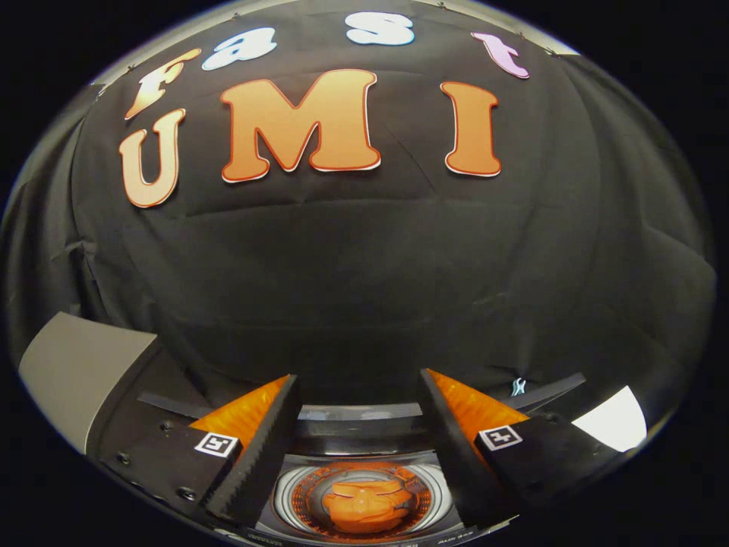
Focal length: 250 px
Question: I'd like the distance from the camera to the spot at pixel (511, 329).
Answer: 754 millimeters

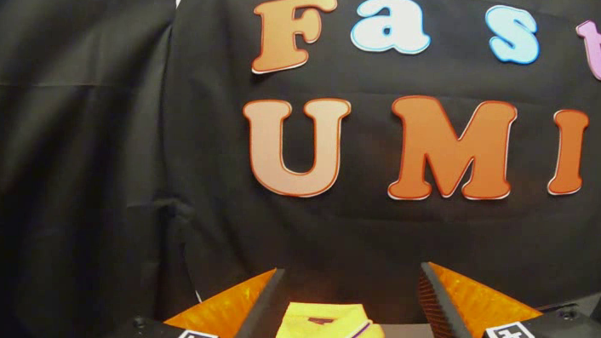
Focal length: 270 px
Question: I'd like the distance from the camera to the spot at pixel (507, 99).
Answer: 616 millimeters

